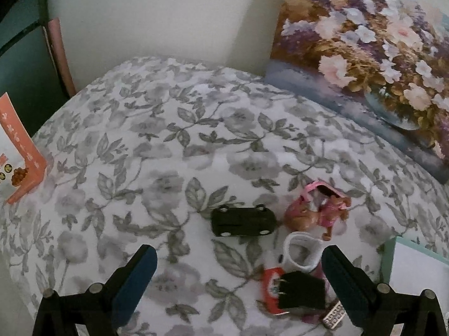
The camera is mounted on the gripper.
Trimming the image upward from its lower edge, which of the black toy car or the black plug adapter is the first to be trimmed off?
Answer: the black plug adapter
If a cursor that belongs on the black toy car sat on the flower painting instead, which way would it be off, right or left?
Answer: right
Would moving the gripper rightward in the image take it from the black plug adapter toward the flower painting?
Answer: yes
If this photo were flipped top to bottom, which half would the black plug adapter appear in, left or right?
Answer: right
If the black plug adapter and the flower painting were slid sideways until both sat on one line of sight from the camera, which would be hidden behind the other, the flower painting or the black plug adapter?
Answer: the flower painting
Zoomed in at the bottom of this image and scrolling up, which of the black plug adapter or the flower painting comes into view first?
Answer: the black plug adapter
